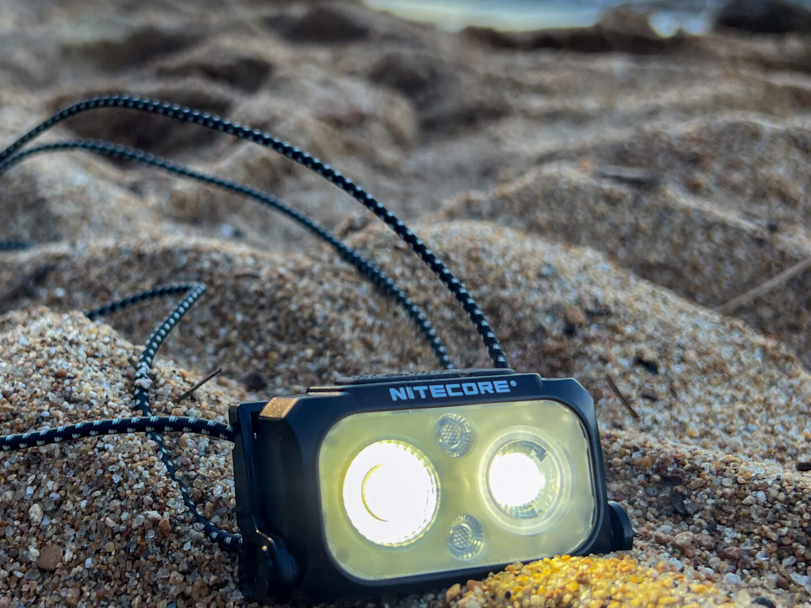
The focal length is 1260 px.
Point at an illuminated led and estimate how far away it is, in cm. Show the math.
Position in the image: (391, 494)
Edges: (381, 441), (401, 545)
Apparent size = sqrt((401 - 381)**2 + (545 - 441)**2) = 106 px
True size ~ 1.7 cm
Depth = focal length * true size / apparent size = 1260 * 1.7 / 106 = 20.2 cm
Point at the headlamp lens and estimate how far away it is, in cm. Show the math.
Position in the image: (454, 486)
Edges: (321, 501), (591, 472)
Apparent size = sqrt((591 - 321)**2 + (501 - 472)**2) = 272 px
True size ~ 4.6 cm
Depth = focal length * true size / apparent size = 1260 * 4.6 / 272 = 21.3 cm
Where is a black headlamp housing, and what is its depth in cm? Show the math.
Position in the image: (300, 483)
Edges: (236, 504), (597, 442)
Apparent size = sqrt((597 - 236)**2 + (504 - 442)**2) = 366 px
True size ~ 6.0 cm
Depth = focal length * true size / apparent size = 1260 * 6.0 / 366 = 20.7 cm
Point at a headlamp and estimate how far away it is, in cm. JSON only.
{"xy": [319, 444], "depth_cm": 20.4}
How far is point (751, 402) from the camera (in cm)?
31.5
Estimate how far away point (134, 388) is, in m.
0.269
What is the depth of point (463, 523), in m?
0.213
